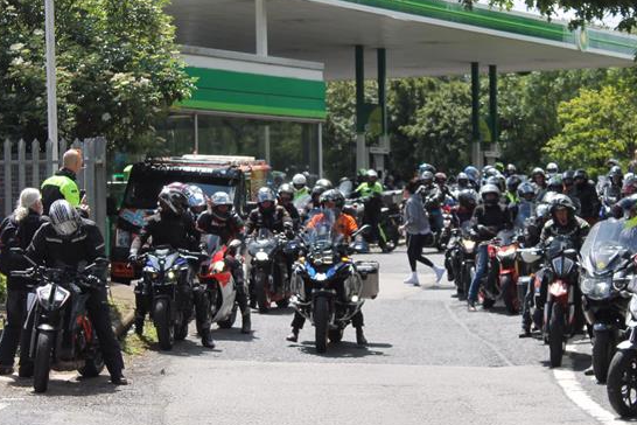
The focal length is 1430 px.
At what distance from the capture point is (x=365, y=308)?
20.6m

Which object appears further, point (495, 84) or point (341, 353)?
point (495, 84)

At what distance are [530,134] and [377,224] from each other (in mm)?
44257

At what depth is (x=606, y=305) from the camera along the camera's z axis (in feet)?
40.2

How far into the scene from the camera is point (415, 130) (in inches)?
2904

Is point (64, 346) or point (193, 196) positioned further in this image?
point (193, 196)

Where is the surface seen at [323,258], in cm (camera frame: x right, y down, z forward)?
(6, 51, 1584)

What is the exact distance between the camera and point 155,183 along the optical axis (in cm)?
2154

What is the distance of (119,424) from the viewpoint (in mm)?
10540

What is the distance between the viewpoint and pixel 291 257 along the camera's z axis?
787 inches

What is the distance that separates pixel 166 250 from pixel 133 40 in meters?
10.9

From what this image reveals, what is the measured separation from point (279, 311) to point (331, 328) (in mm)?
4304

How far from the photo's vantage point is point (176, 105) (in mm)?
32882

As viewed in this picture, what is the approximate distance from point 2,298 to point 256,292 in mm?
4747

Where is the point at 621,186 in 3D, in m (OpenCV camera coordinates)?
(5.07, -0.44, 23.92)

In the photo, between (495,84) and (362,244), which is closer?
(362,244)

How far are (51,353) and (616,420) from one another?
4758 millimetres

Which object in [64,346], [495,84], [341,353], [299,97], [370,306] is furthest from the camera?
[495,84]

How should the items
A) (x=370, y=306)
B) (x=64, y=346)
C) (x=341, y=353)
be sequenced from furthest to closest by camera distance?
(x=370, y=306)
(x=341, y=353)
(x=64, y=346)

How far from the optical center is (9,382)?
12.7 meters

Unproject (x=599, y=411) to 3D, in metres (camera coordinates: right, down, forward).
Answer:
(2.21, 1.57, 11.30)

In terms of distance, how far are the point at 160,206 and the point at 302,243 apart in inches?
82.2

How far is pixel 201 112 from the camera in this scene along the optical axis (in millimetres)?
36782
